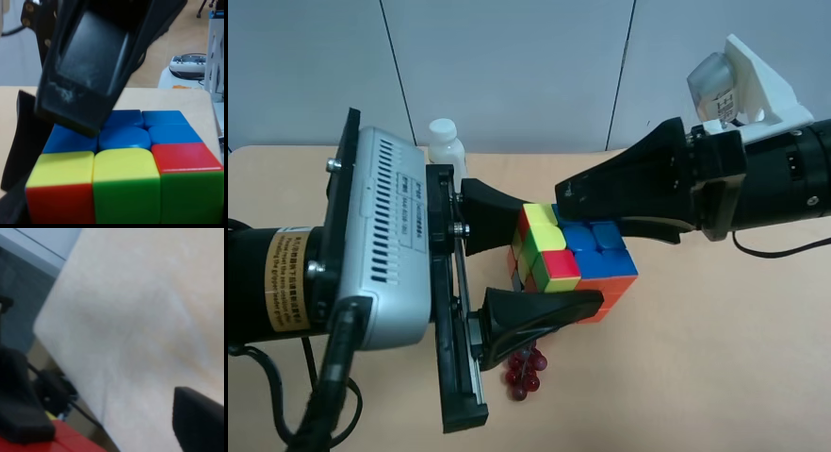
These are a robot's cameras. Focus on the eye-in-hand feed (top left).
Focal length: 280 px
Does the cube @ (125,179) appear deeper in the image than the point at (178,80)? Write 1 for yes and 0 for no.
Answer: 0
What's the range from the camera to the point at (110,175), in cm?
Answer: 7.3 cm
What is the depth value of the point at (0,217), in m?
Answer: 0.067 m
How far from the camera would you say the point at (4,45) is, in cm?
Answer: 91.0 cm
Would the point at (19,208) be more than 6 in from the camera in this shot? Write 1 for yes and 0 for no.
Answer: 0
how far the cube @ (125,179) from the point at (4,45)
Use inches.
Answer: 36.7 in
